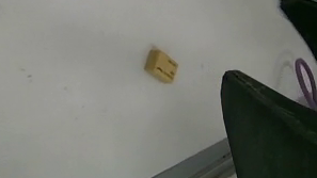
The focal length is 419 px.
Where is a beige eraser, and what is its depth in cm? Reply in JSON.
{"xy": [161, 64], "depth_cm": 39.4}
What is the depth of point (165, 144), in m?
0.417
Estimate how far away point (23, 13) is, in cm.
30.0
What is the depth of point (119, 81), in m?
0.370
